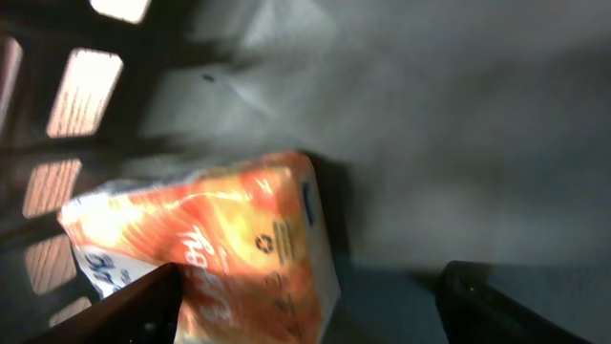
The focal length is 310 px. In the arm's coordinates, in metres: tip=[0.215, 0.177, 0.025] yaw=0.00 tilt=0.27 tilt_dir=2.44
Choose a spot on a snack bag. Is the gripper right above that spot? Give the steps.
Snack bag: at (232, 224)
Going straight down, the gripper lands at: (304, 282)
Gap right in the picture ≈ -0.015 m
Gap up in the picture ≈ 0.025 m
Picture right, in the arm's axes = (cos(yaw), sin(yaw)) = (cos(0.00), sin(0.00)) = (1.000, 0.000)
Picture up, in the arm's axes = (-sin(yaw), cos(yaw)) = (0.000, 1.000)
Move = gap right · picture right + gap up · picture up = -0.015 · (1.000, 0.000) + 0.025 · (0.000, 1.000) = (-0.015, 0.025) m
New position = tip + move = (0.215, 0.177) + (-0.015, 0.025) = (0.200, 0.202) m
Length of the move = √((-0.015)² + 0.025²) = 0.029 m
Lined up (within 0.02 m)? 0.029 ≥ 0.02, so no
